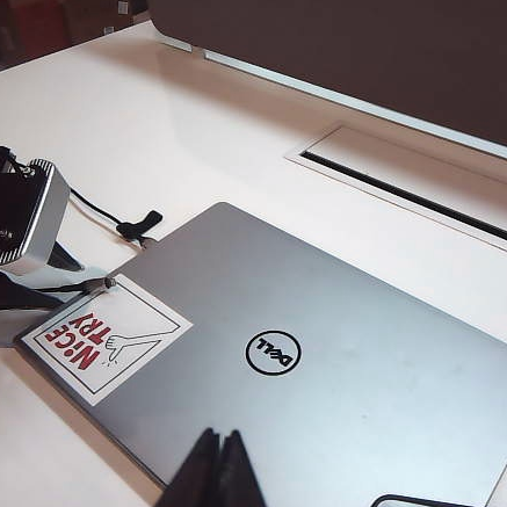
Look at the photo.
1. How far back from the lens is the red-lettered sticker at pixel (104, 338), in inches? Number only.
15.6
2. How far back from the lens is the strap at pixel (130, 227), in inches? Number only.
20.1
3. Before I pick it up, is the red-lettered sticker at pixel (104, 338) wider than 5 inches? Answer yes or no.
no
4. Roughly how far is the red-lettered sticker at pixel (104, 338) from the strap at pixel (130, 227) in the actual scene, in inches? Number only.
5.7
